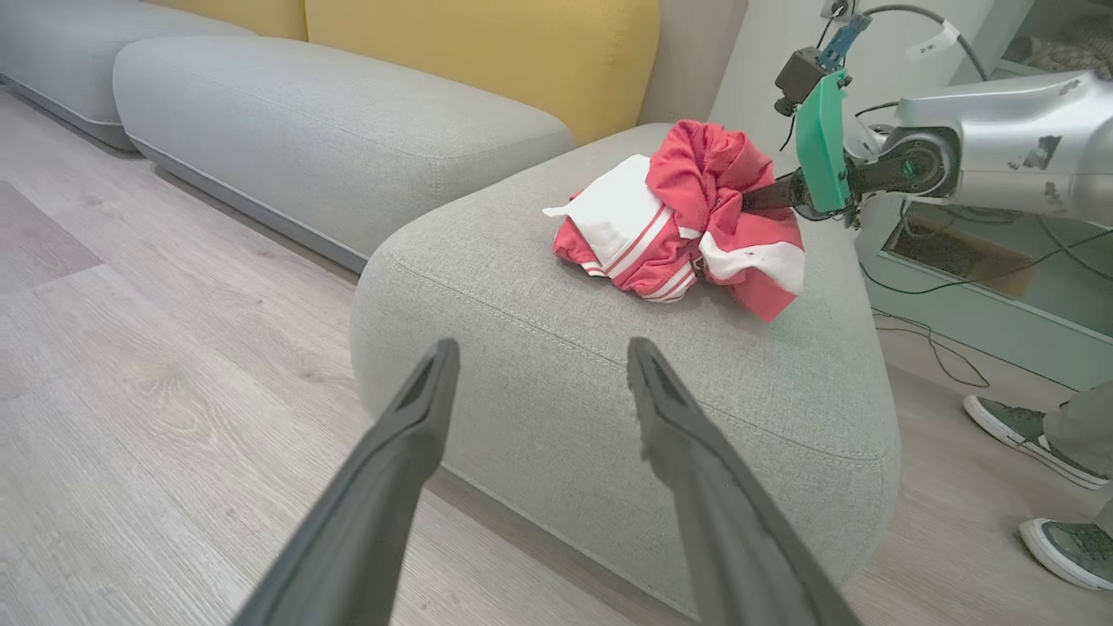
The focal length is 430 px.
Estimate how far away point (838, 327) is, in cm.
41.2
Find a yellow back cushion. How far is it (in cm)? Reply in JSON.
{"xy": [487, 51], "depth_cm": 115.2}
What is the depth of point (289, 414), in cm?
63.8
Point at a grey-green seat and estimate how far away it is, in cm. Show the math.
Pixel: (557, 330)
Opposite edges: (418, 218), (895, 497)
Apparent size = √((895 − 418)² + (497 − 218)²) = 553 px
Actual size ≈ 52.1 cm
Distance = focal length × actual size / apparent size = 430 × 52.1 / 553 = 40.5 cm
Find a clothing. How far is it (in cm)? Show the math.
Pixel: (686, 227)
Opposite edges: (576, 193), (800, 233)
Apparent size = √((800 − 576)² + (233 − 193)²) = 228 px
Actual size ≈ 20.1 cm
Distance = focal length × actual size / apparent size = 430 × 20.1 / 228 = 37.9 cm
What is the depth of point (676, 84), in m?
1.215
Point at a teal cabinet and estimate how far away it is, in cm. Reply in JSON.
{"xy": [983, 305], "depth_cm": 114.7}
